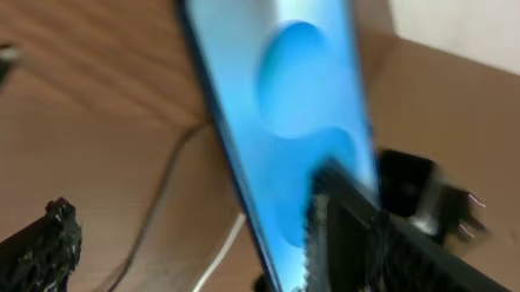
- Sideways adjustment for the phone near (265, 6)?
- right 1.4 cm
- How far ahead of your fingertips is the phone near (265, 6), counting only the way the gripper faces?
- 6.1 cm
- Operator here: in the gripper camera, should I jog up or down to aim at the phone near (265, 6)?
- up
